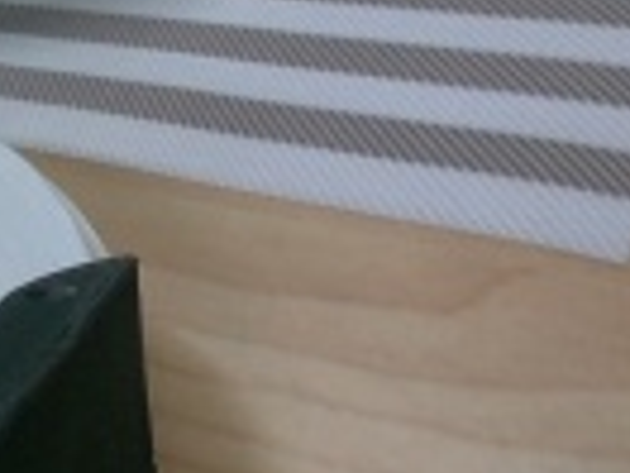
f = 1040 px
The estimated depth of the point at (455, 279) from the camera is 20.1 cm.
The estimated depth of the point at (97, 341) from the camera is 8.9 cm.
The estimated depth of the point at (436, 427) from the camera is 18.4 cm.
